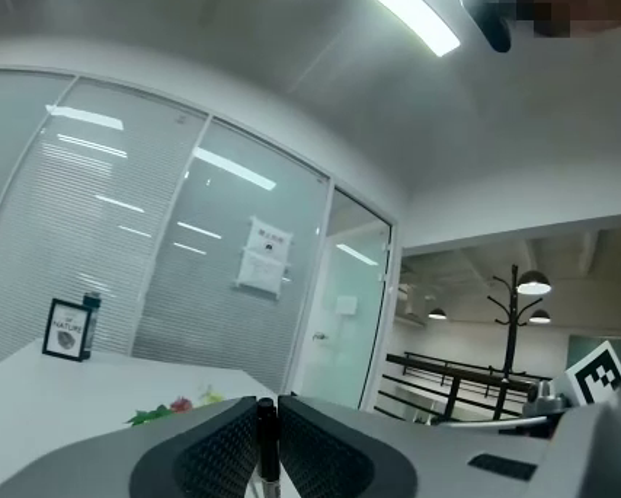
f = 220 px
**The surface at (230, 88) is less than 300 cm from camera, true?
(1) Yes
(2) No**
(1)

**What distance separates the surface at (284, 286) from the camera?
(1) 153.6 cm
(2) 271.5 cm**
(1)

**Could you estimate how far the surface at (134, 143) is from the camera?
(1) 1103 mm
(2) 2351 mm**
(1)

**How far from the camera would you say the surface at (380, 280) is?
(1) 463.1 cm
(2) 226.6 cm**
(2)

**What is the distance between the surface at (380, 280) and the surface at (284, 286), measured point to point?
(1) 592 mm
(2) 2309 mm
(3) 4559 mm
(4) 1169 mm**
(4)

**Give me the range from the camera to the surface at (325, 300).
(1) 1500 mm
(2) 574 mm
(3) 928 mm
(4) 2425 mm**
(4)

